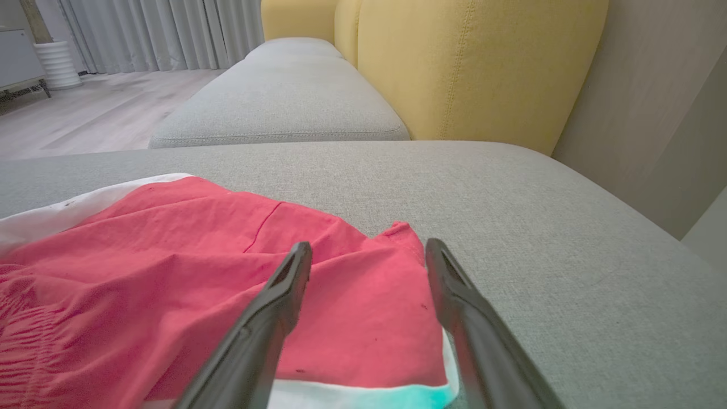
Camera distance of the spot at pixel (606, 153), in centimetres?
about 53.8 centimetres

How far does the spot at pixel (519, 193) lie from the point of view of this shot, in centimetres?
about 31.1 centimetres

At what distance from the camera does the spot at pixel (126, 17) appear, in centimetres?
about 267.0 centimetres

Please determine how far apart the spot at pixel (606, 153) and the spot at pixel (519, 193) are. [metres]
about 0.393 metres

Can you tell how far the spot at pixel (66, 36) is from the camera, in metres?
about 2.540 metres

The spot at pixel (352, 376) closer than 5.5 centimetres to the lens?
no

